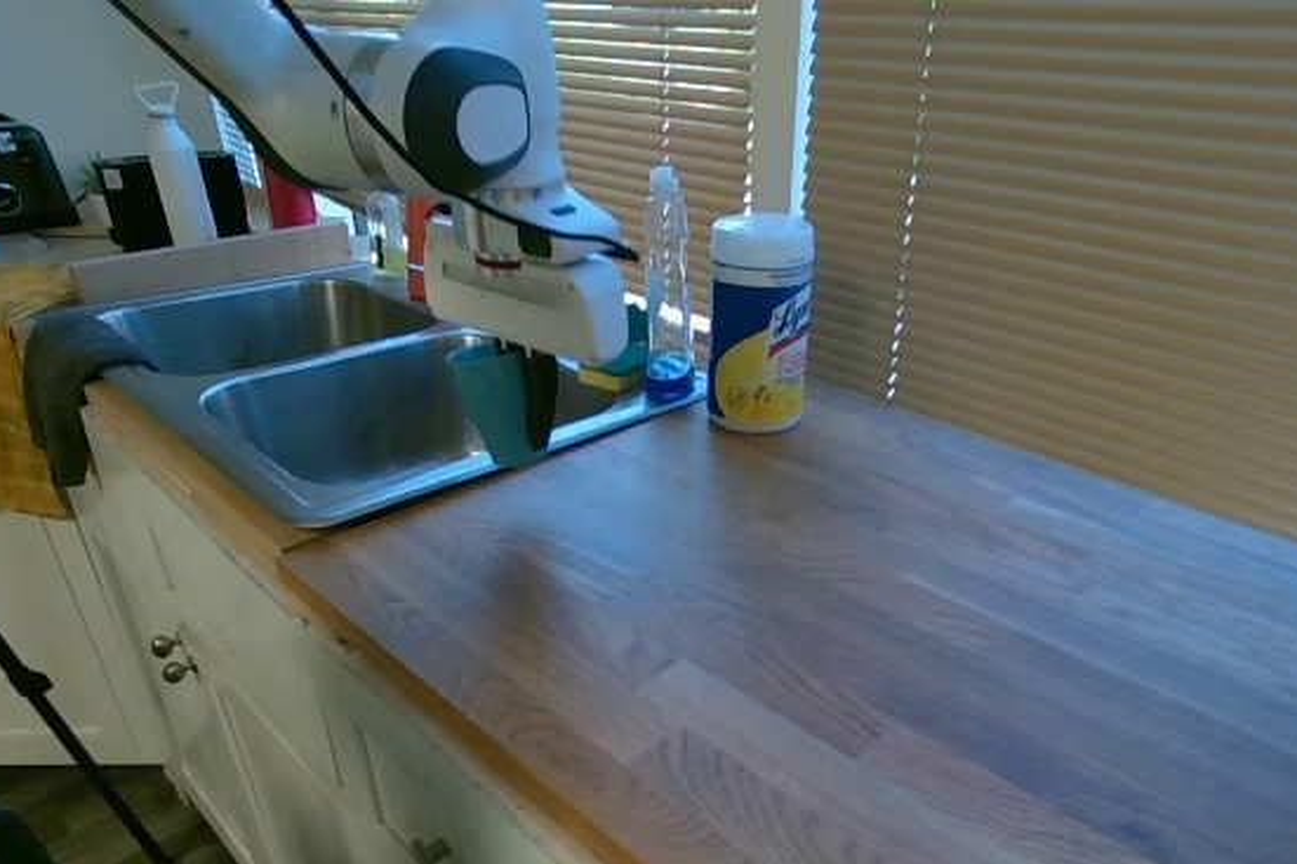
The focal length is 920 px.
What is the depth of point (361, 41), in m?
0.562
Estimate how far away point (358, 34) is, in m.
0.570
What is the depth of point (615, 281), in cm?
67.9
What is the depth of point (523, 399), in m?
0.781
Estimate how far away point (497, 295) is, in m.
0.731
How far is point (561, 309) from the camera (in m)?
0.693
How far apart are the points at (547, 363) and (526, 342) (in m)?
0.024
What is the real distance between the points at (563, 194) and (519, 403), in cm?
18.1
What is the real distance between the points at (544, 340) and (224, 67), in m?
0.265
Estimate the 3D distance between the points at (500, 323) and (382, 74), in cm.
22.2
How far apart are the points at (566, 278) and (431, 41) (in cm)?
16.9
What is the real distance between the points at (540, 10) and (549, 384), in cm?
27.0
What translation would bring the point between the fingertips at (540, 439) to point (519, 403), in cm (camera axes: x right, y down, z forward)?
-1.4, -2.7, -2.2
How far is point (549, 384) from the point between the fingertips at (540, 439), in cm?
5.7
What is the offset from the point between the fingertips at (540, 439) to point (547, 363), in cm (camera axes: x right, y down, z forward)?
1.4, -5.4, -5.4
